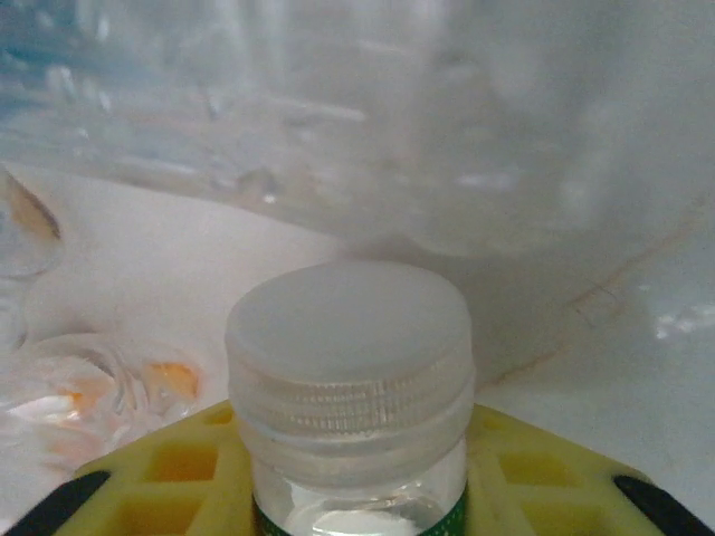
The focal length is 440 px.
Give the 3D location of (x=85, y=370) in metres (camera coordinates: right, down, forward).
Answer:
(-0.093, 0.035, 0.151)

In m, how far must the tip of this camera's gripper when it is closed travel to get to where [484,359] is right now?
0.030

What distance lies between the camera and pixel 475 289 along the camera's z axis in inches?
3.54

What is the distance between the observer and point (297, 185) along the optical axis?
0.304ft

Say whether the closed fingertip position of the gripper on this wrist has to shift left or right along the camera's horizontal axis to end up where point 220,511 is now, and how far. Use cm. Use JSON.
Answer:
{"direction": "left", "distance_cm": 1.9}

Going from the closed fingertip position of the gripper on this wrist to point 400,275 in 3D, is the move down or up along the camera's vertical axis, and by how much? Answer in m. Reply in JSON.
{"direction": "up", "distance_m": 0.032}

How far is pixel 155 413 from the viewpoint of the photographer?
0.148m

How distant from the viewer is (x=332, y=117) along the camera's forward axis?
84mm

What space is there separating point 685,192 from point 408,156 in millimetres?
46

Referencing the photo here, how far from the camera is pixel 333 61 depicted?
79 mm

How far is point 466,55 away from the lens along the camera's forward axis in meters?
0.072

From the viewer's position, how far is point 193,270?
11.3 centimetres

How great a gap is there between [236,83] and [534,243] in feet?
0.216

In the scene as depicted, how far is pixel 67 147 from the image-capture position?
10.9 cm

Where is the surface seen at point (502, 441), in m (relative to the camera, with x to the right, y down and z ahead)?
(0.025, 0.029, 0.073)

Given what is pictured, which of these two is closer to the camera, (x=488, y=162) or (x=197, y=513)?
(x=197, y=513)

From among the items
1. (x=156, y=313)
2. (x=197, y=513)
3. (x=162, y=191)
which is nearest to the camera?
(x=197, y=513)

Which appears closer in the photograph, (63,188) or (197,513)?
(197,513)

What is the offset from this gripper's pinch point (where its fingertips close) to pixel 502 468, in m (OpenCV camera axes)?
(0.023, 0.000, -0.021)

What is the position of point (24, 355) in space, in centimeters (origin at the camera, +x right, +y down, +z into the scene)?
(-12.2, 3.2, 16.0)

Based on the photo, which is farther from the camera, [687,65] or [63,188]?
[63,188]

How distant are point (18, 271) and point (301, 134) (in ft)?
0.371

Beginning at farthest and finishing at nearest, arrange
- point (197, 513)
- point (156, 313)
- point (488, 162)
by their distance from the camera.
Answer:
point (156, 313), point (488, 162), point (197, 513)

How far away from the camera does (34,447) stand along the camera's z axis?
190mm

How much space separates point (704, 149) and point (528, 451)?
55mm
